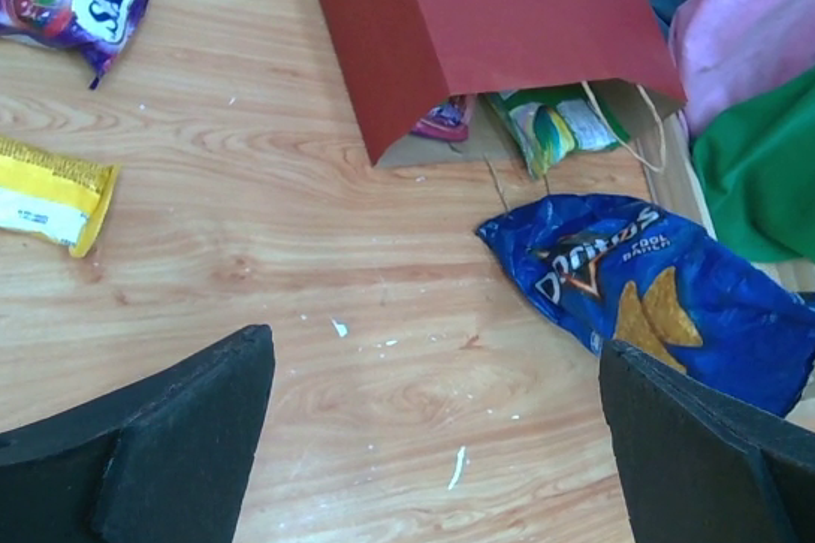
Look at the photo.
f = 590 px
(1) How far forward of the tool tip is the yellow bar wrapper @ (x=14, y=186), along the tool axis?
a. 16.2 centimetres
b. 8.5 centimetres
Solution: a.
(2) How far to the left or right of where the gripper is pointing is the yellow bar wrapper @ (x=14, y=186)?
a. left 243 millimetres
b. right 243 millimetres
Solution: a.
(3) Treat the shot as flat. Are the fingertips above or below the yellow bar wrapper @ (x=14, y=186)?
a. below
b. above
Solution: a.
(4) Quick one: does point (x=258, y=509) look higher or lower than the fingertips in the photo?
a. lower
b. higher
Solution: a.
